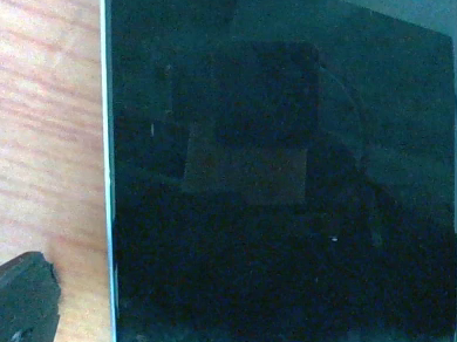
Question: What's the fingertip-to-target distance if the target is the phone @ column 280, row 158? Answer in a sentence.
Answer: From the end effector fingertips to the phone @ column 280, row 158 it is 2.6 cm.

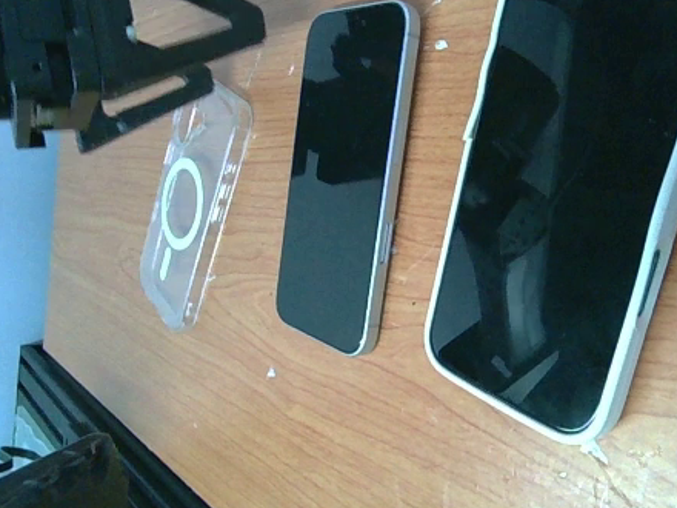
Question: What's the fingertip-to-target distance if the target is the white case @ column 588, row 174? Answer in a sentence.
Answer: From the end effector fingertips to the white case @ column 588, row 174 it is 11.0 cm.

